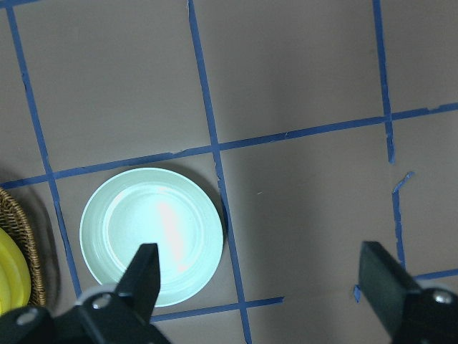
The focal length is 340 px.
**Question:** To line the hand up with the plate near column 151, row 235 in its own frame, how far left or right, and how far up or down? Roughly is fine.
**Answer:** 14 cm to the left, 12 cm down

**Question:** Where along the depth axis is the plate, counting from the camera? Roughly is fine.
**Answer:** 48 cm

